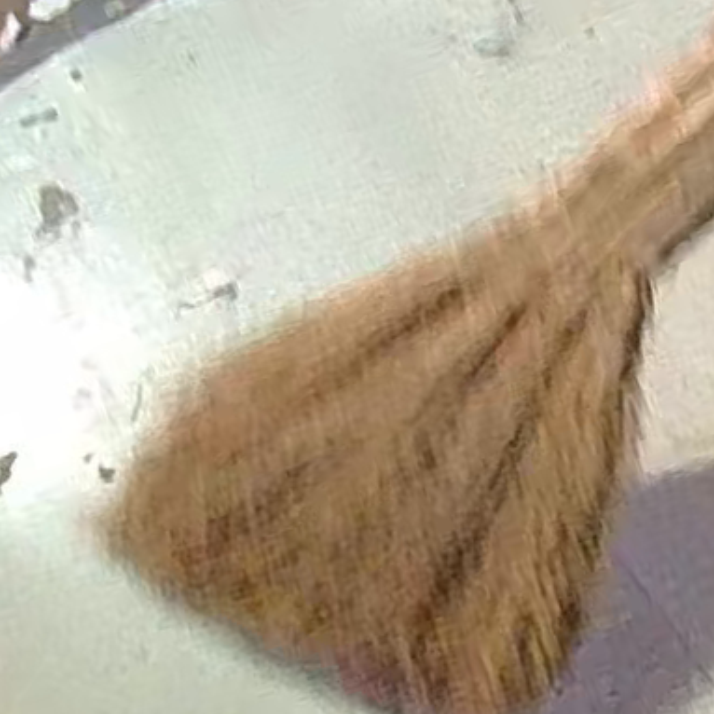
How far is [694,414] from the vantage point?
71.2 centimetres

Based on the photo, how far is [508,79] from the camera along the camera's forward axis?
0.765m

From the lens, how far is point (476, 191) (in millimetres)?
755

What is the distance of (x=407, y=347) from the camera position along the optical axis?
19.92 inches

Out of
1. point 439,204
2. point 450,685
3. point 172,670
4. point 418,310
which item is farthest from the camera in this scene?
point 439,204

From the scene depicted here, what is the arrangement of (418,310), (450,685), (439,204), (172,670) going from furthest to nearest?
1. (439,204)
2. (172,670)
3. (450,685)
4. (418,310)

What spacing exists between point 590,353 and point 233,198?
32.5 cm

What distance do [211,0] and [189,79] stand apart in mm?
59

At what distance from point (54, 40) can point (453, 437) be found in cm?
44.4

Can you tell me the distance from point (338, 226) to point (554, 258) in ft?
0.951

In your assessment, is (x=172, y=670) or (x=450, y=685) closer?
(x=450, y=685)

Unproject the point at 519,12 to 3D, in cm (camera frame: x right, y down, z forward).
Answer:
(10.8, -23.1, 77.2)

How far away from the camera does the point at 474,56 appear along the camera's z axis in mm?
769

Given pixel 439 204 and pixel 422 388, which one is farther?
pixel 439 204

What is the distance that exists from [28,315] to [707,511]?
0.419m

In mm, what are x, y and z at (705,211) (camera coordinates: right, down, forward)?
(140, -58, 463)

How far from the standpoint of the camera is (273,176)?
751 mm

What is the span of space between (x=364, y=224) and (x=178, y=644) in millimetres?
274

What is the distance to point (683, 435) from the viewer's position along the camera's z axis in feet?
2.331

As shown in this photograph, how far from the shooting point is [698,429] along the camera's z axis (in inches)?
28.01

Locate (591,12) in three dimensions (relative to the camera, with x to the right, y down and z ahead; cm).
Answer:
(15.7, -23.1, 76.8)

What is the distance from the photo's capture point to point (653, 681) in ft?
2.152

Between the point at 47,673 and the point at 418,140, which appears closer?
the point at 47,673
